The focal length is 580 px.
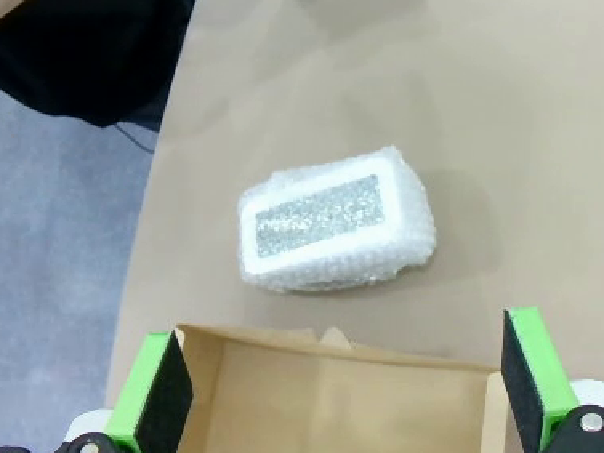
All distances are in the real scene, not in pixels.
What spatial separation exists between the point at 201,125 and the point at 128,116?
0.885 ft

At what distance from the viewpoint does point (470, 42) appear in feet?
1.683

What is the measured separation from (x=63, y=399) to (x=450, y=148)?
160.0 centimetres

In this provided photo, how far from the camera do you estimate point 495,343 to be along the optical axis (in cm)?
43.3

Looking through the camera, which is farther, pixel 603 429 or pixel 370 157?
pixel 370 157

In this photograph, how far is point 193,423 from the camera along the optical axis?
468mm

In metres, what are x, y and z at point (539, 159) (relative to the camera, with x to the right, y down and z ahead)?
(0.200, -0.055, 0.461)

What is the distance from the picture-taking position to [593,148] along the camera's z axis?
44.7cm

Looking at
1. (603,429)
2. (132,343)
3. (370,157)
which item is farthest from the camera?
(132,343)

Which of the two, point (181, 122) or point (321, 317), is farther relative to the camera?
point (181, 122)

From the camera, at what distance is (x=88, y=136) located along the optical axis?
6.398 ft

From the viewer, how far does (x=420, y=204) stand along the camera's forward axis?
0.436 meters

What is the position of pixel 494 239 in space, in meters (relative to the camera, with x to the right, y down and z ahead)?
(0.156, 0.012, 0.457)

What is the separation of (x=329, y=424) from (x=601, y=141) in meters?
0.328

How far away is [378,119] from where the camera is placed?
20.50 inches

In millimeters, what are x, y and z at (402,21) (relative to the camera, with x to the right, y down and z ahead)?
(99, -201, 543)

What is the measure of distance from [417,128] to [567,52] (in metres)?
0.160

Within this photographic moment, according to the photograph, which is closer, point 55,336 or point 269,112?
point 269,112

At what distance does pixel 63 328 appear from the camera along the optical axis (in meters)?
1.752

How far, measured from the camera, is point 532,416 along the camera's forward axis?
11.2 centimetres

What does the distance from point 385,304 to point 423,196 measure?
0.095 m

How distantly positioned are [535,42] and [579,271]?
217 millimetres

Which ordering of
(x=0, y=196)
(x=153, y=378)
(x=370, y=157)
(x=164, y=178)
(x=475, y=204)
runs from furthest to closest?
(x=0, y=196)
(x=164, y=178)
(x=475, y=204)
(x=370, y=157)
(x=153, y=378)
